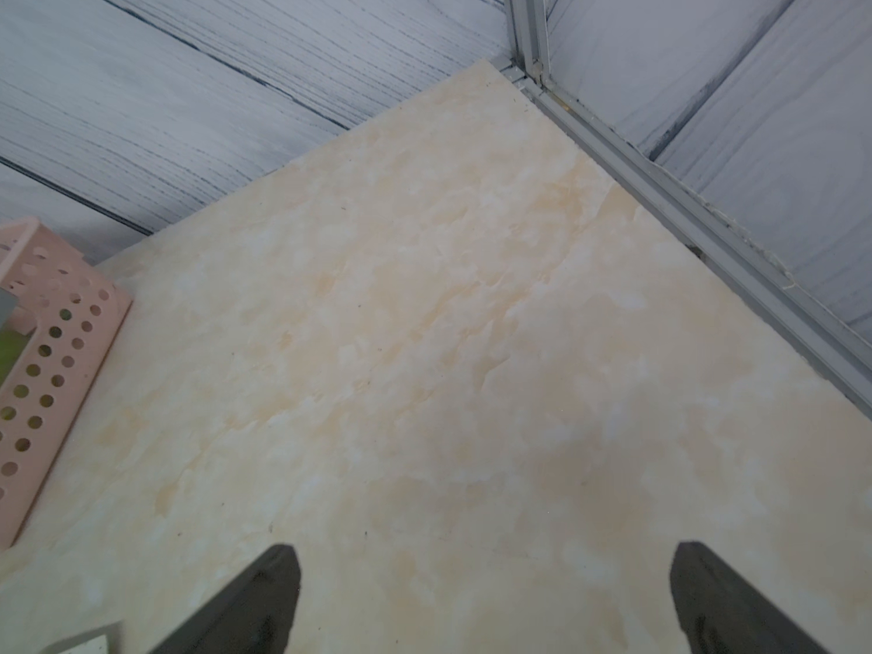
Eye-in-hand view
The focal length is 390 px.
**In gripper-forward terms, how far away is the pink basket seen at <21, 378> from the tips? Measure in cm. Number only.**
14.6

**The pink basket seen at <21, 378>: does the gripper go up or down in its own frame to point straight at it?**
down

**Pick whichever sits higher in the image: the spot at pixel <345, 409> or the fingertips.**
the spot at pixel <345, 409>

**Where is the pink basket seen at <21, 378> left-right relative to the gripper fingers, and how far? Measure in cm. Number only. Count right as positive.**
-30.5

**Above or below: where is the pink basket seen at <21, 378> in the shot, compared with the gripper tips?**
above

